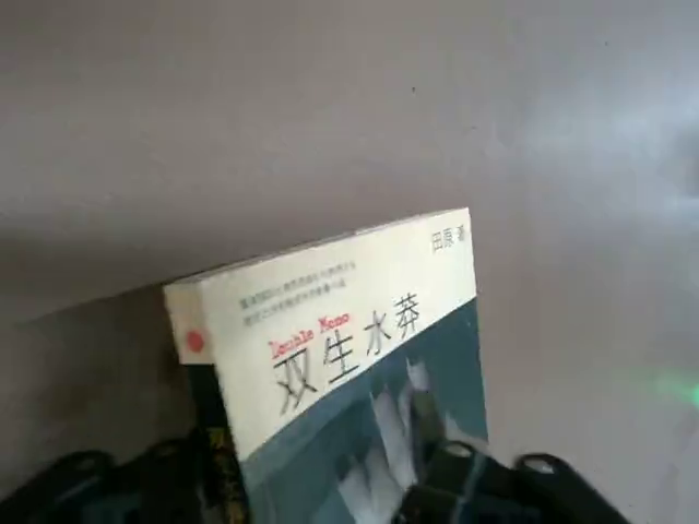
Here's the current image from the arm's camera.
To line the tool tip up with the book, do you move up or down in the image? up
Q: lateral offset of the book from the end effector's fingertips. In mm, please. left by 3
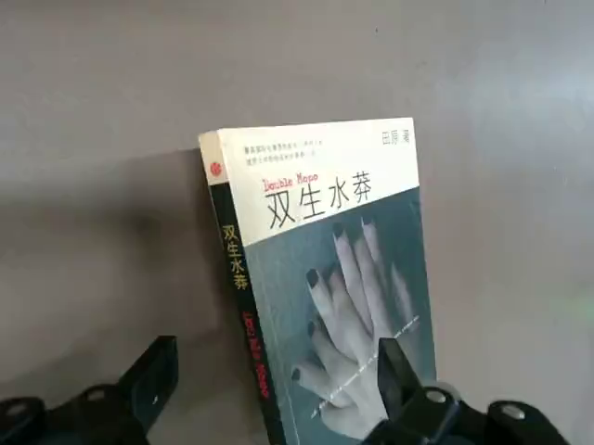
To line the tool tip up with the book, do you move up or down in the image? up
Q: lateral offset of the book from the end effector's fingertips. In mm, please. right by 17
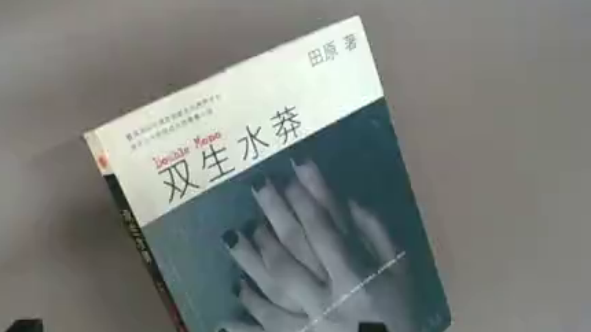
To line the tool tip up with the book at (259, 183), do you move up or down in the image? up
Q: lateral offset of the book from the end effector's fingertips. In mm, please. right by 20
